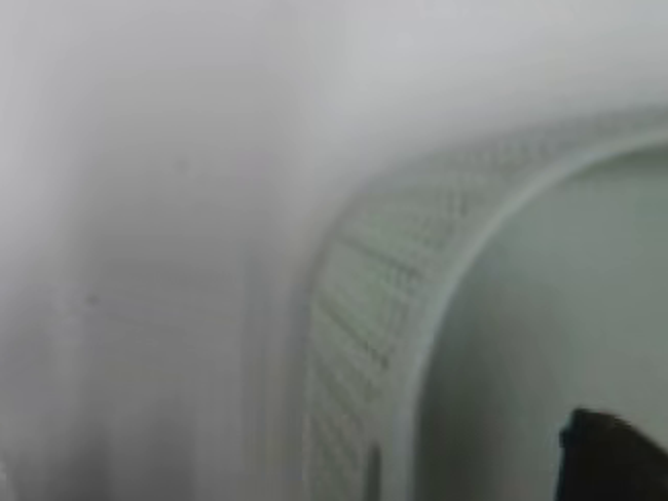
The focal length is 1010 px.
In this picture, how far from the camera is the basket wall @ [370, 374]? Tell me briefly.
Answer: Measured from the camera, the basket wall @ [370, 374] is 22 cm away.
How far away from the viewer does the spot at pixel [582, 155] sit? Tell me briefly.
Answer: In camera coordinates, the spot at pixel [582, 155] has a depth of 22 cm.
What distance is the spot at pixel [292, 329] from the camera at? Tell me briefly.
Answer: From the lens, the spot at pixel [292, 329] is about 21 cm away.
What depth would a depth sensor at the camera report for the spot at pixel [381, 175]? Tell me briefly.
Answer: From the lens, the spot at pixel [381, 175] is about 21 cm away.
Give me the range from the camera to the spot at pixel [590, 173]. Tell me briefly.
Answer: Seen from the camera, the spot at pixel [590, 173] lies at a depth of 22 cm.
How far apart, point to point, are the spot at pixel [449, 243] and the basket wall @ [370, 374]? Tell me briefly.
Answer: The spot at pixel [449, 243] and the basket wall @ [370, 374] sit about 3 cm from each other.
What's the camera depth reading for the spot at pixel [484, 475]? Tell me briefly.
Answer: In camera coordinates, the spot at pixel [484, 475] has a depth of 22 cm.
